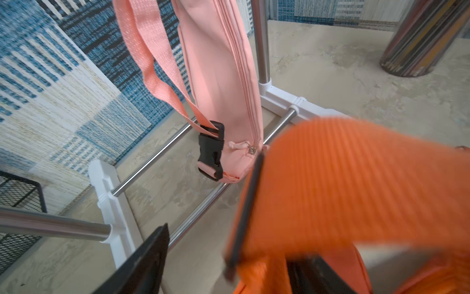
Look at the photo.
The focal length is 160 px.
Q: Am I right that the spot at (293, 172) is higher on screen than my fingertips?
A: Yes.
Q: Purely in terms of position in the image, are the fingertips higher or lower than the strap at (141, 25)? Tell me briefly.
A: The fingertips are lower in the image.
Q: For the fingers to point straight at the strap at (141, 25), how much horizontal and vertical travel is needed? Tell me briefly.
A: Adjust 72 millimetres left and 108 millimetres up.
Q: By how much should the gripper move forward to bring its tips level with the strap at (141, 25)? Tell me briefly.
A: Approximately 103 millimetres.
